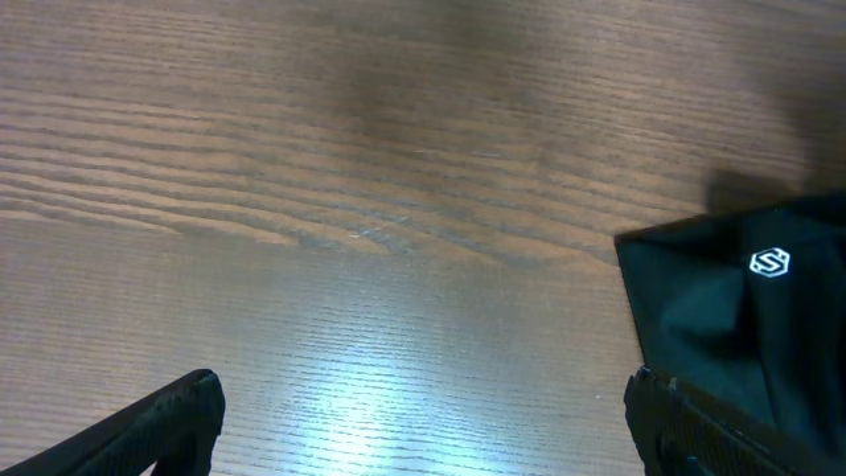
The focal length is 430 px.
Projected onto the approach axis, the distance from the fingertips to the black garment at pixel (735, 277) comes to 14.3 centimeters.
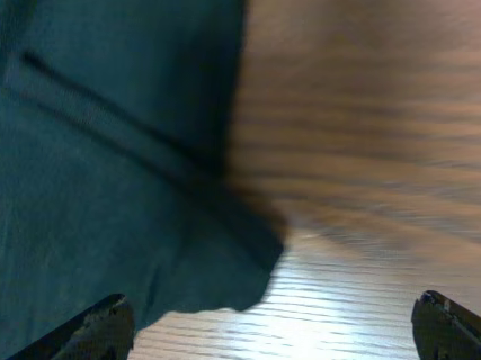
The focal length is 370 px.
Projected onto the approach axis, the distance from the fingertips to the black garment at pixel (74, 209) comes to 8.1 centimeters.
